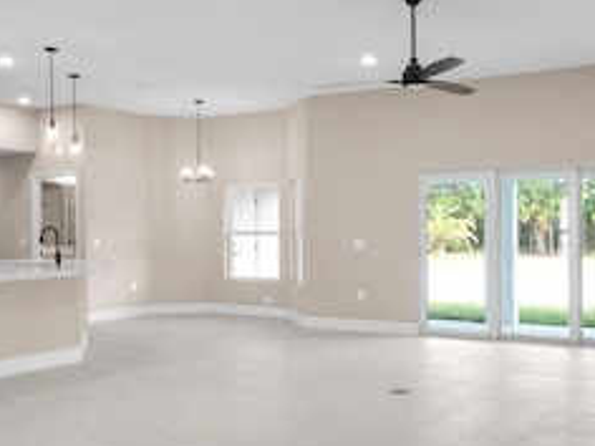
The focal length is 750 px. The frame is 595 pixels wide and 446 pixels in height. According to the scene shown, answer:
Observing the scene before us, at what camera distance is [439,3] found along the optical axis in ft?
19.7

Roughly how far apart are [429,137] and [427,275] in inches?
66.7

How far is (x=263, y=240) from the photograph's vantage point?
11.4 m

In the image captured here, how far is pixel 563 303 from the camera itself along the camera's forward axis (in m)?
8.52

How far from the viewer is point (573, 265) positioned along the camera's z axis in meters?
8.34

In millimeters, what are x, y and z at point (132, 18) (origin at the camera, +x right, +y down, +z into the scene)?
(-1385, -1703, 6358)

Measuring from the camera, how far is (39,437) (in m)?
4.65

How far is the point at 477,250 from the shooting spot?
8931 mm

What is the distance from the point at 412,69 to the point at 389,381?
2.61m

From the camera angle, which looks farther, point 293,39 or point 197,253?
point 197,253

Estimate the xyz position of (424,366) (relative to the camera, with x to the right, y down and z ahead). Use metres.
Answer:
(1.21, 1.38, 7.07)

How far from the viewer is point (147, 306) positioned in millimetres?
11402

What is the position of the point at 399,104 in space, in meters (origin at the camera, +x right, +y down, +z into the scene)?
(1.26, -1.45, 9.30)

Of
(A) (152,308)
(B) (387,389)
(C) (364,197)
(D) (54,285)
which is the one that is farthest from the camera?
(A) (152,308)

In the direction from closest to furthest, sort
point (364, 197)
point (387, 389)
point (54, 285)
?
point (387, 389)
point (54, 285)
point (364, 197)

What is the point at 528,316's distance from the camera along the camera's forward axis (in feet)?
29.0

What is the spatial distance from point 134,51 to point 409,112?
11.4ft

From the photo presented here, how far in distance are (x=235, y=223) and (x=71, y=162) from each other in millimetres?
2621

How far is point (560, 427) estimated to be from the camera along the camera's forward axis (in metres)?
4.85

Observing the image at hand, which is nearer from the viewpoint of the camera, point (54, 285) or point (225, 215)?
point (54, 285)

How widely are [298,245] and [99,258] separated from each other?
112 inches

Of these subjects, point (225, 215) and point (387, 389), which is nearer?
point (387, 389)

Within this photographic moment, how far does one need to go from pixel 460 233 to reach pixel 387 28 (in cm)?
318
